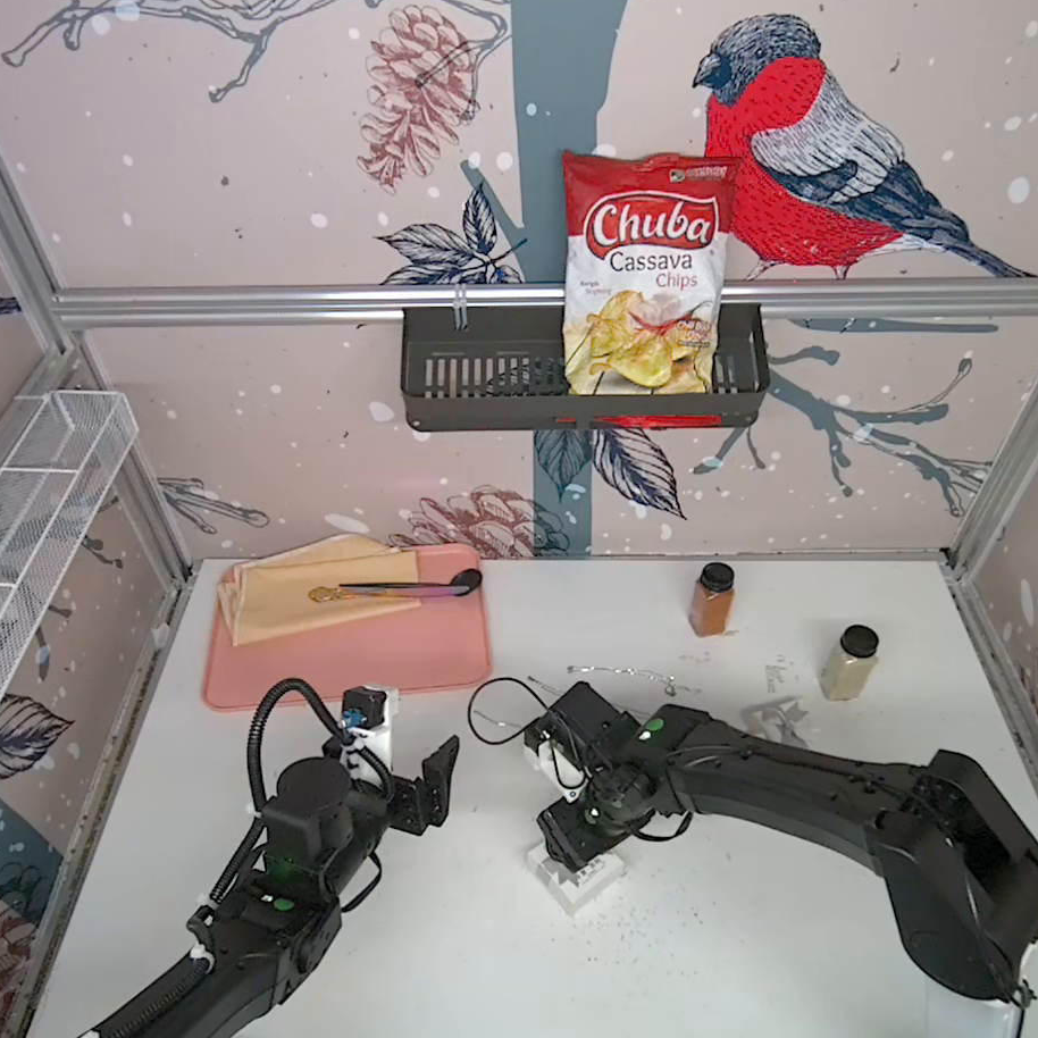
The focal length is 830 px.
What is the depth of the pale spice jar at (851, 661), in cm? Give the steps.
True size ≈ 11.0 cm
Opposite edges: (836, 700), (866, 622)
Apparent size = √((866 - 836)² + (700 - 622)²) = 84 px
Distance = focal length · true size / apparent size = 830 · 11.0 / 84 = 108.7 cm
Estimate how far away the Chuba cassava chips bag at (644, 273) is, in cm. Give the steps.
True size ≈ 16.4 cm
Opposite edges: (566, 273), (722, 273)
Apparent size = 722 - 566 = 156 px
Distance = focal length · true size / apparent size = 830 · 16.4 / 156 = 87.3 cm
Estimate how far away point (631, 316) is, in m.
0.880
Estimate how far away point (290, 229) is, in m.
0.911
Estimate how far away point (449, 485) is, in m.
1.177
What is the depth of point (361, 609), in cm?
116.7
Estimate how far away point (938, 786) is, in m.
0.526
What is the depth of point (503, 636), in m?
1.138
